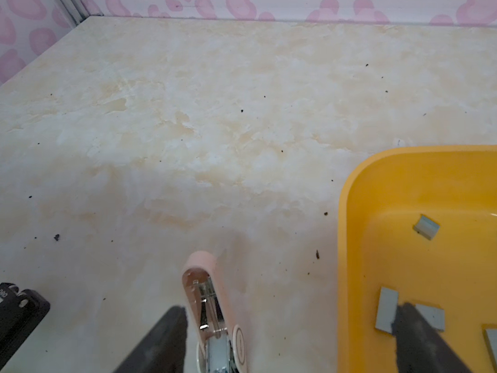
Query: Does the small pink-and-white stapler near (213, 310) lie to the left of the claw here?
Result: yes
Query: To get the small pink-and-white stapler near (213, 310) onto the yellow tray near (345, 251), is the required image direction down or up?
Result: up
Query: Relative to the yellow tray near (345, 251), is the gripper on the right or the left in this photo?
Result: left
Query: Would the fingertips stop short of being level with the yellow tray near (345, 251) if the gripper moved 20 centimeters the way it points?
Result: no
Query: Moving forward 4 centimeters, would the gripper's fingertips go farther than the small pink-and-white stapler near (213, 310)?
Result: no
